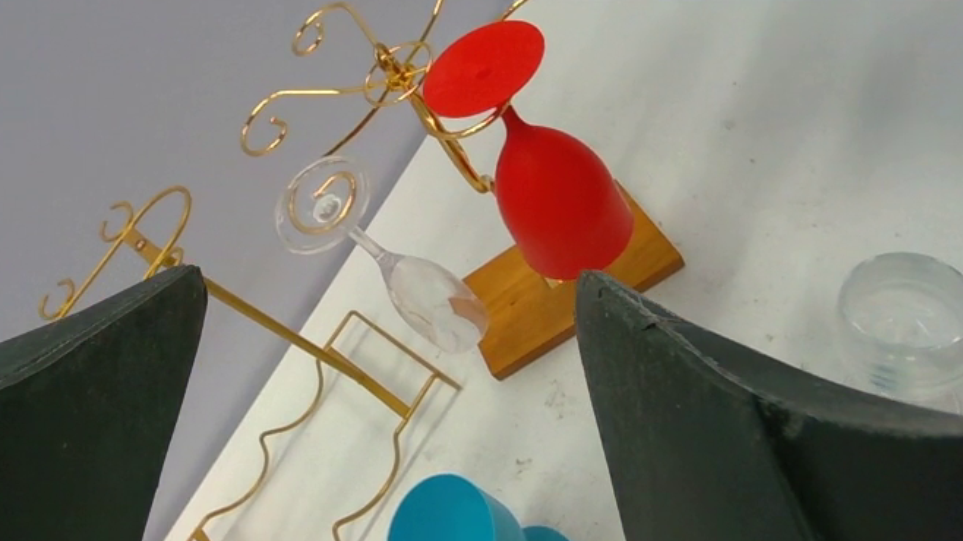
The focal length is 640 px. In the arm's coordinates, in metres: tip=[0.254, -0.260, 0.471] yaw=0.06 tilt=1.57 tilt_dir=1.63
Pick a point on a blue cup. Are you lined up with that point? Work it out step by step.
Blue cup: at (450, 518)
Going straight down, the gripper lands: below the picture
Offset right in the picture ≈ -0.153 m
Offset up in the picture ≈ 0.034 m
Picture right, in the arm's axes = (cos(yaw), sin(yaw)) = (cos(0.06), sin(0.06)) = (0.998, 0.060)
Picture up, in the arm's axes = (-sin(yaw), cos(yaw)) = (-0.060, 0.998)
Move = offset right × picture right + offset up × picture up = -0.153 × (0.998, 0.060) + 0.034 × (-0.060, 0.998) = (-0.155, 0.025) m
Target = tip + move = (0.254, -0.260) + (-0.155, 0.025) = (0.099, -0.235) m
Distance to move = √((-0.155)² + 0.025²) = 0.157 m
Lined up (within 0.02 m)? 0.157 ≥ 0.02, so no
